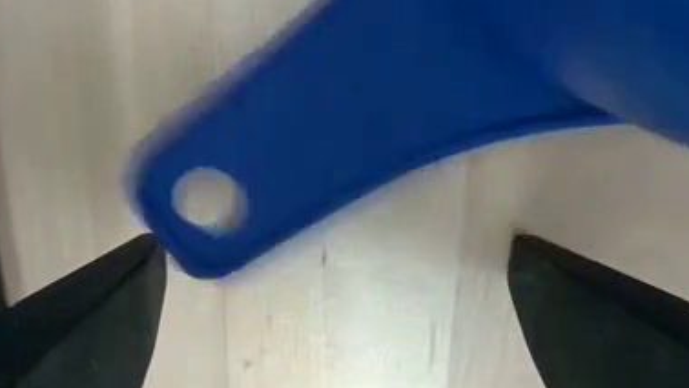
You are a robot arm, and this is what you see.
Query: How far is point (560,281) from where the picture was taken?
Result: 94mm.
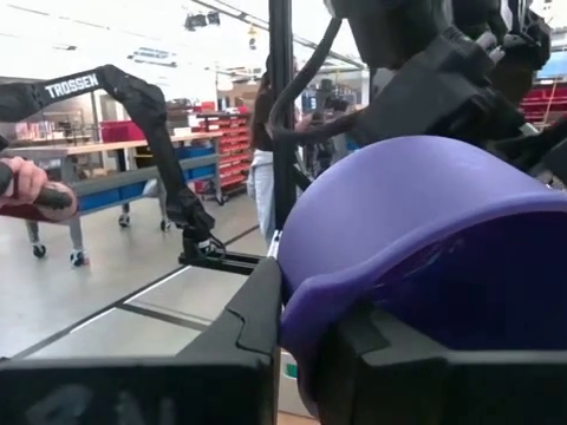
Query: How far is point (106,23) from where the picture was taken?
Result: 4349mm.
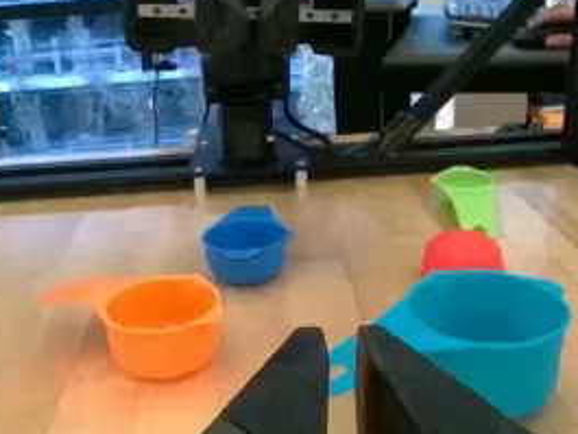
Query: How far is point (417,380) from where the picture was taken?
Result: 84mm.
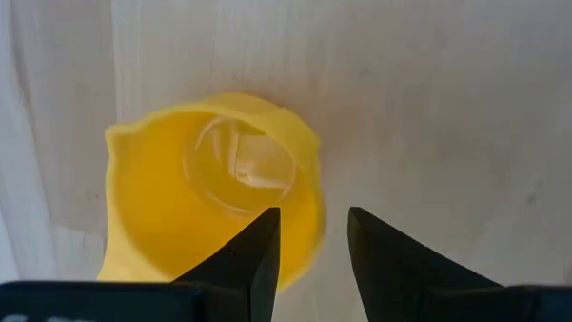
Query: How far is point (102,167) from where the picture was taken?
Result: 166mm.
